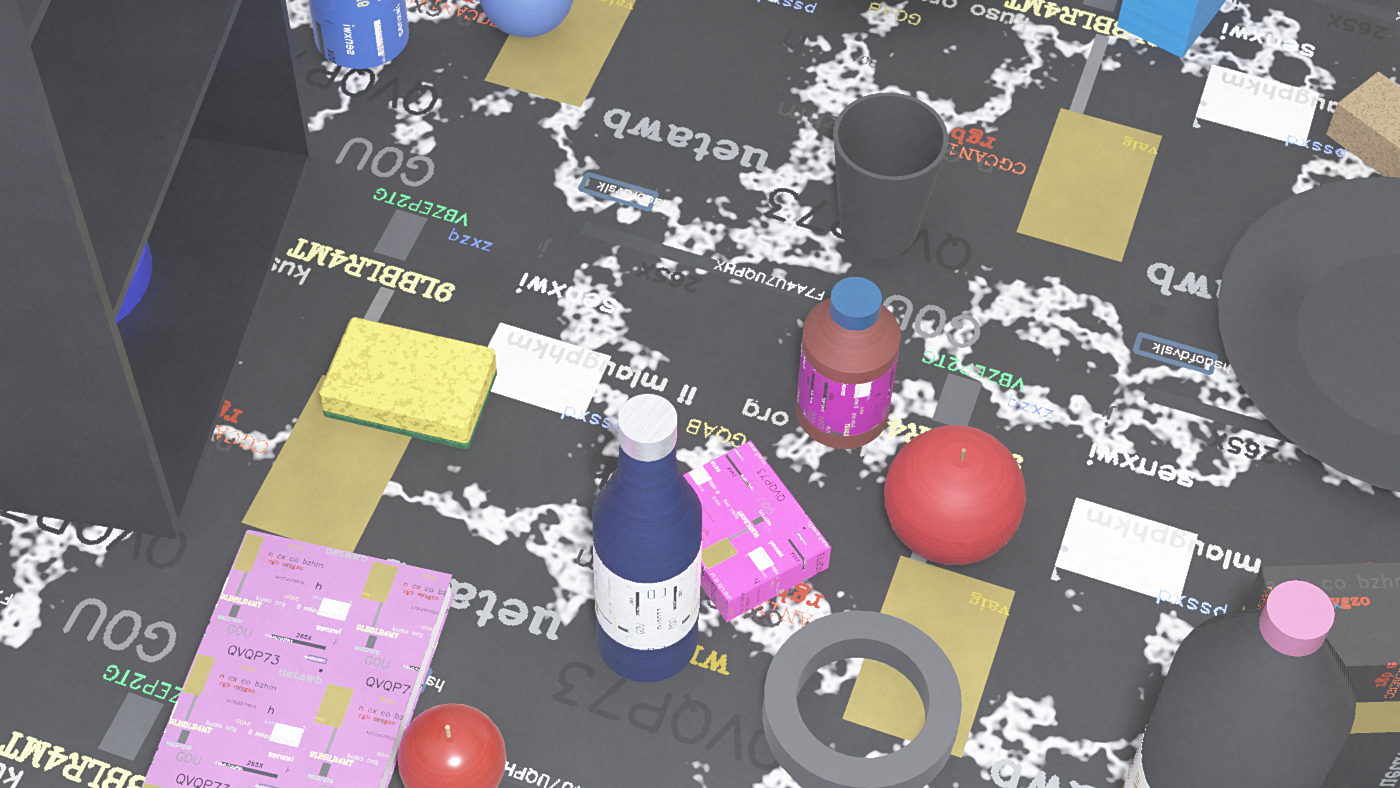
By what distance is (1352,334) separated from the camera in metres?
1.521

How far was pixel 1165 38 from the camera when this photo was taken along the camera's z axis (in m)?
1.656

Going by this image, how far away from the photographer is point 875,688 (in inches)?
54.08

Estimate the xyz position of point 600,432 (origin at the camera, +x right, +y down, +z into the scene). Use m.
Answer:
(-0.062, 0.024, 1.471)

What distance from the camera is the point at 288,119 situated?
5.106 feet

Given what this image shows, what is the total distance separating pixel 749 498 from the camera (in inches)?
55.74

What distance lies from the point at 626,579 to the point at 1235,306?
1.567 feet

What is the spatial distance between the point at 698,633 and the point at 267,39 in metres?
0.468

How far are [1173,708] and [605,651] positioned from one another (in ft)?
1.238

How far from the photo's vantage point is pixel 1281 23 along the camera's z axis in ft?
5.514

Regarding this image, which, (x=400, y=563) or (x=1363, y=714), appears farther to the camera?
(x=400, y=563)

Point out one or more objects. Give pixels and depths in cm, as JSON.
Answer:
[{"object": "bottle", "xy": [847, 366], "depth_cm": 139.9}]

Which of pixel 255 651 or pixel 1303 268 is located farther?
pixel 1303 268

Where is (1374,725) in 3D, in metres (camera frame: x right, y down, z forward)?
(0.359, 0.176, 1.254)

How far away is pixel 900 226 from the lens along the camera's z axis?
1522 millimetres

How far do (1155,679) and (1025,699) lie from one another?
0.258 ft

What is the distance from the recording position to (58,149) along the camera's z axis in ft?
3.710

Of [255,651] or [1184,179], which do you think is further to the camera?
[1184,179]
